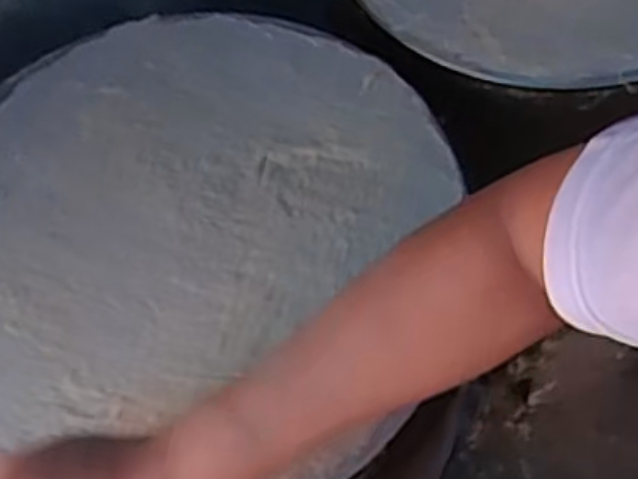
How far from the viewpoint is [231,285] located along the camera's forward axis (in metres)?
0.582

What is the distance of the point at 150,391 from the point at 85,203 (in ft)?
0.460

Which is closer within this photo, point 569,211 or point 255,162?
point 569,211

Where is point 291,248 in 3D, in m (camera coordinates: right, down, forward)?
(-0.016, 0.005, 0.588)

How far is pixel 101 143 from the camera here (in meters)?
0.643

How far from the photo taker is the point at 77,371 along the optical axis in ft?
1.872

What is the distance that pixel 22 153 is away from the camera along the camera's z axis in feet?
2.133

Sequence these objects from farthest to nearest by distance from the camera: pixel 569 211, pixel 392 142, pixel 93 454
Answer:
1. pixel 392 142
2. pixel 93 454
3. pixel 569 211

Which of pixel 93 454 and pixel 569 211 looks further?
pixel 93 454

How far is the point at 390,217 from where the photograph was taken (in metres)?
0.590

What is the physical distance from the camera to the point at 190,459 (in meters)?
0.420

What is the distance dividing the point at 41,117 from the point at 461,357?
389 millimetres

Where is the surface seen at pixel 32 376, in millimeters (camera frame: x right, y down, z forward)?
(-167, 80, 573)

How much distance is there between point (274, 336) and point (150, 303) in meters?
0.081

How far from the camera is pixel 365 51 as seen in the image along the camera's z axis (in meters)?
0.664

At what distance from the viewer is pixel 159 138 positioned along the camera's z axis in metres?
0.638

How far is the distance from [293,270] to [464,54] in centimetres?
21.9

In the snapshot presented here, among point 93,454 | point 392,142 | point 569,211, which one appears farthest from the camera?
point 392,142

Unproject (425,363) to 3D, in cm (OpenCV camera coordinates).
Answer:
(4.8, 5.6, 40.5)

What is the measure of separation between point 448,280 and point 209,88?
0.326 metres

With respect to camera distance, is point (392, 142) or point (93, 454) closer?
point (93, 454)

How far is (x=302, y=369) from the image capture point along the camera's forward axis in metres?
0.412

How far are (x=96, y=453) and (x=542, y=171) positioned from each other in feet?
0.806
